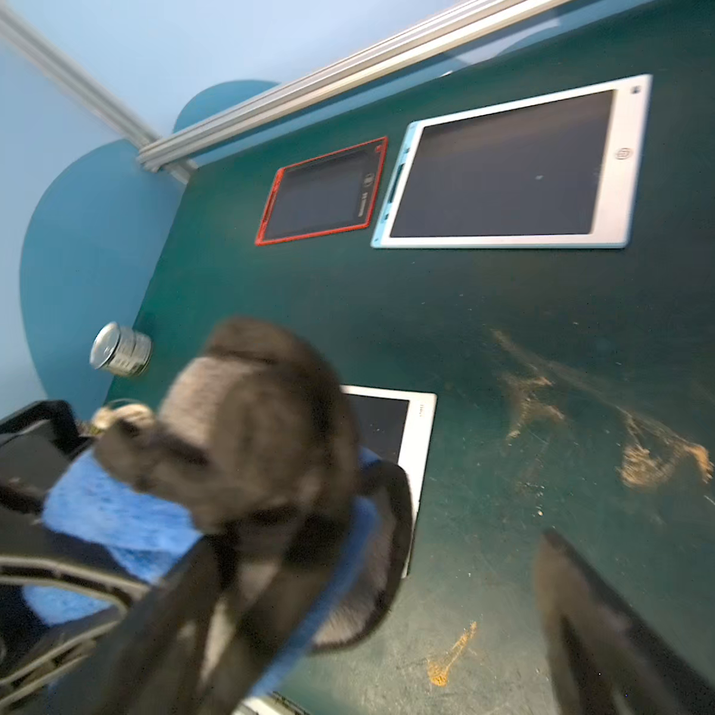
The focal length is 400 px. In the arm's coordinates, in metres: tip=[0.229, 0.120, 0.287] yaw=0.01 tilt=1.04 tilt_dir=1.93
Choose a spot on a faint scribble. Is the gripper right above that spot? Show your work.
Faint scribble: at (441, 664)
Where the gripper would land: (551, 562)
Error right in the image ≈ -0.096 m
Error up in the image ≈ -0.069 m
Image right, in the arm's axes = (cos(yaw), sin(yaw)) = (cos(0.01), sin(0.01)) = (1.000, 0.010)
Image up, in the arm's axes = (-sin(yaw), cos(yaw)) = (-0.010, 1.000)
Move = error right · image right + error up · image up = -0.096 · (1.000, 0.010) + (-0.069) · (-0.010, 1.000) = (-0.095, -0.070) m
New position = tip + move = (0.229, 0.120) + (-0.095, -0.070) = (0.134, 0.050) m
Distance to move = √((-0.095)² + (-0.070)²) = 0.118 m
Lined up (within 0.02 m)? 0.118 ≥ 0.02, so no
